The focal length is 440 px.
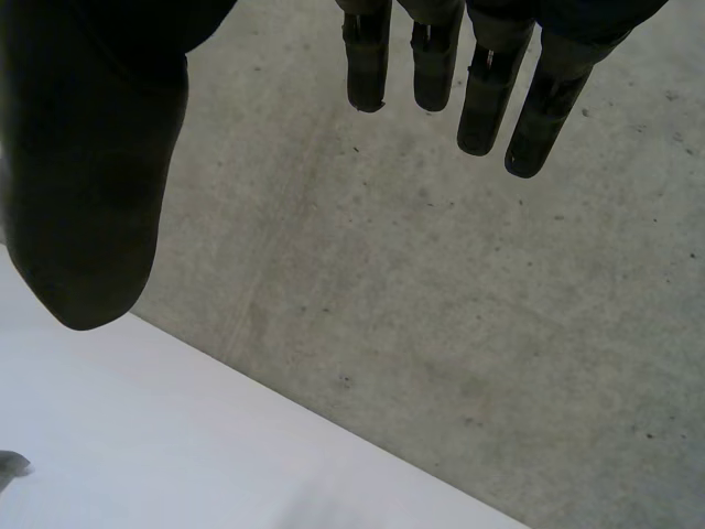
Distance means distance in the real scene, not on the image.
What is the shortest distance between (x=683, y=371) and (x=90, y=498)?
0.743m

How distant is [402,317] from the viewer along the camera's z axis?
68.9cm

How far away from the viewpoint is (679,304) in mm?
599

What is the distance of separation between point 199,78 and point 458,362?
0.640m

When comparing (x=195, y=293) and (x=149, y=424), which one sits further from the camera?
(x=195, y=293)

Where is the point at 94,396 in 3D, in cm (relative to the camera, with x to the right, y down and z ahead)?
(-31.9, 17.0, 54.0)

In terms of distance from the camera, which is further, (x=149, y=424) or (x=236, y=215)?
(x=236, y=215)

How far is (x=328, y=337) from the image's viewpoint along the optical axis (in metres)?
0.719

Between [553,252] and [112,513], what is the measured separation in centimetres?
61.9

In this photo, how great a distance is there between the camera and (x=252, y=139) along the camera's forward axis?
72.9cm

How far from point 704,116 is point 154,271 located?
88.3cm

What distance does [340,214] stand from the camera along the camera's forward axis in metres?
0.702

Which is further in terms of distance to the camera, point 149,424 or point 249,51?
point 249,51

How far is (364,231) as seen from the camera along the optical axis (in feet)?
2.281

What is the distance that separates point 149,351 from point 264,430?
0.774 ft

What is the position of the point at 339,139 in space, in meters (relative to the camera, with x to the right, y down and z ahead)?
(-0.014, -0.194, 0.695)

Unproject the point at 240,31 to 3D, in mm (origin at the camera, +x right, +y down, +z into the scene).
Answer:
(-181, -384, 722)

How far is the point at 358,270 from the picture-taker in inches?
27.59

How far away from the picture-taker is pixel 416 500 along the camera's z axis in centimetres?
60.4

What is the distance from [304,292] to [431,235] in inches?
8.93

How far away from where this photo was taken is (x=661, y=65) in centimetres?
58.7
